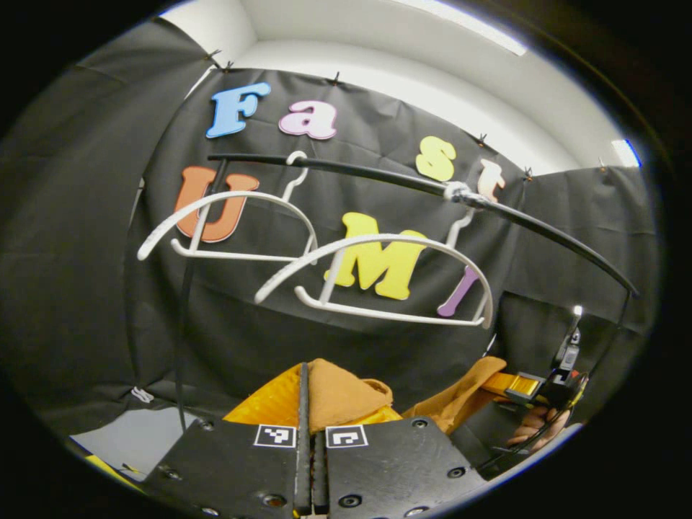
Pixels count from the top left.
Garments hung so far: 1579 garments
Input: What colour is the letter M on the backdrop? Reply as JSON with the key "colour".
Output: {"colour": "yellow"}
Input: Is the point at (265, 110) less than 1200 mm away from where the picture was taken?
Output: yes
Input: The black rail near (401, 179) — depth? In mm, please.
Output: approximately 250 mm
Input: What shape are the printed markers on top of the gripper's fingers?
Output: The printed markers are square.
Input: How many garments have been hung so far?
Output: 1579 garments
Input: What distance separates the point at (460, 307) from the camera? In mm, please.
Output: approximately 853 mm
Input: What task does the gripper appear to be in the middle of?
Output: It seems to be handling an orange-brown garment, probably to hang it up.
Input: Now find how far the black rail near (401, 179) is from the point at (159, 365). In mm, please.
Output: approximately 1096 mm
